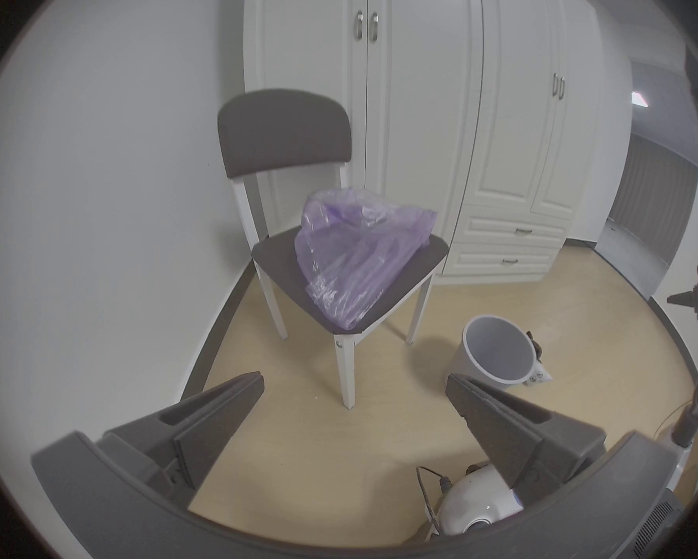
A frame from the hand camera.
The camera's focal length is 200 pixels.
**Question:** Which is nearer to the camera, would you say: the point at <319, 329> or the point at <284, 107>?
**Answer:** the point at <284, 107>

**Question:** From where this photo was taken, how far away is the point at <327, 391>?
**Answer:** 61.0 centimeters

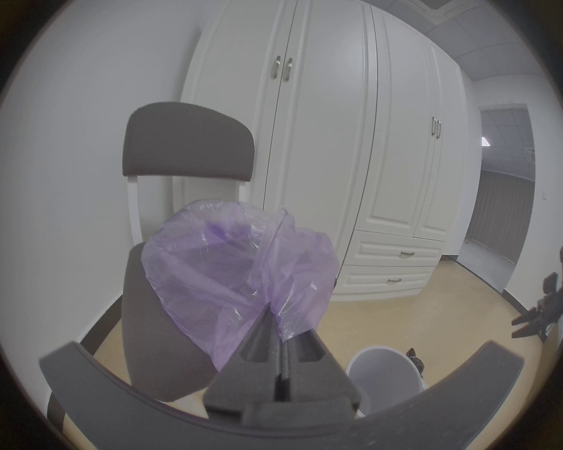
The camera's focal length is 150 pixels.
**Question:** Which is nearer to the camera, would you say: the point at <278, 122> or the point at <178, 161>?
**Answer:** the point at <178, 161>

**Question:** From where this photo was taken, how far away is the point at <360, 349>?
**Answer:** 50.0 centimeters

